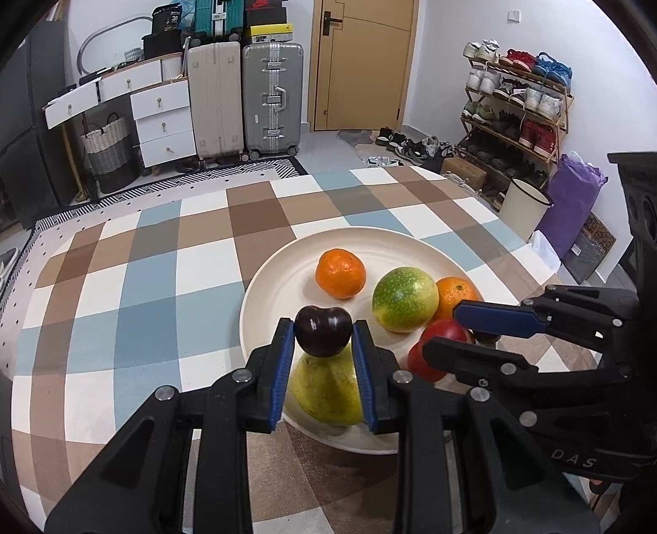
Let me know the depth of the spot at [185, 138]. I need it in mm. About 1241 mm.
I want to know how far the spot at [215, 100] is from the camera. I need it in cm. Somewhere near 114.4 cm.
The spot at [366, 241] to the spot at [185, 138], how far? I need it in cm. 152.6 cm or so.
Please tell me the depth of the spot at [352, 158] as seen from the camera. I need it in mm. Depth: 1649 mm.
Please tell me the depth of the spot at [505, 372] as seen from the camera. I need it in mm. Its depth is about 88 mm.
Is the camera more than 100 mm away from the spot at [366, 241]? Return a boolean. True
